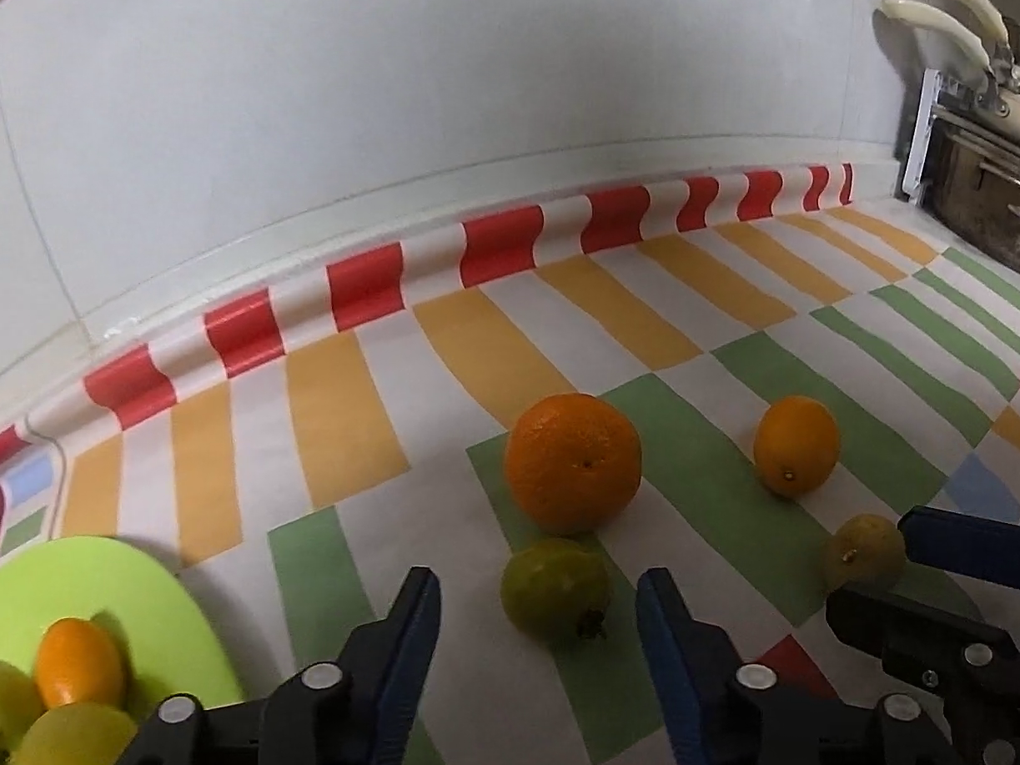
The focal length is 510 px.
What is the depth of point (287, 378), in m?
0.222
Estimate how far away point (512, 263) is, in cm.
26.9
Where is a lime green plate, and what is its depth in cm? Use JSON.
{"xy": [106, 581], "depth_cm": 12.8}
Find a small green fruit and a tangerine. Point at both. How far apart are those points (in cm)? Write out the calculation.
Small green fruit: pixel (555, 584), depth ≈ 12.4 cm
Tangerine: pixel (574, 452), depth ≈ 13.9 cm
Difference in the image plane ≈ 3.3 cm
Depth difference = 13.9 − 12.4 = 1.5 cm
Distance = √(difference in the image plane² + depth difference²) = √(3.3² + 1.5²) = 3.6 cm
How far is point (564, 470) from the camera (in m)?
0.138
